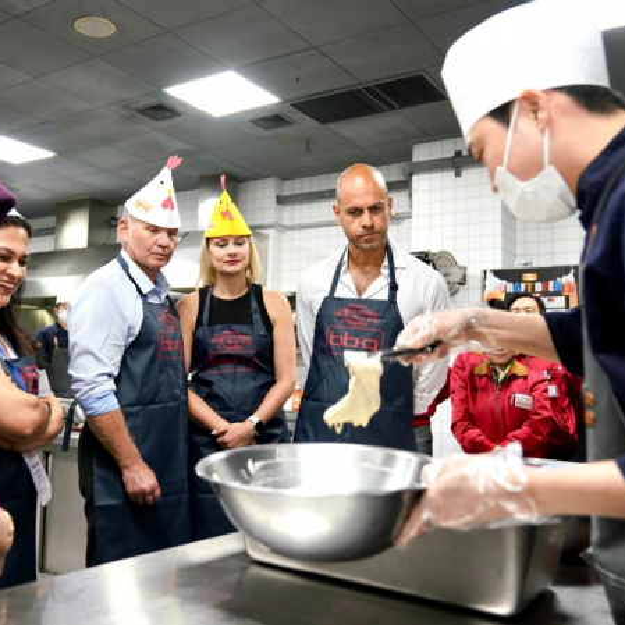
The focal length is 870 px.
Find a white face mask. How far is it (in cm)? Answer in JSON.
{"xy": [535, 190], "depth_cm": 135.9}
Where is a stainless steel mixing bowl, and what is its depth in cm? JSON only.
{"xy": [316, 496], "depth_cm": 123.6}
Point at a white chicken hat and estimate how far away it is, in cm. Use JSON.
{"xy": [157, 199], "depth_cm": 285.8}
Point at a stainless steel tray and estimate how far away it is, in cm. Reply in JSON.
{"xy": [453, 567], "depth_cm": 135.4}
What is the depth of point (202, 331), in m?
2.931
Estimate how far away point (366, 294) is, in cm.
277.3
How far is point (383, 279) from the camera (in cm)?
277.5
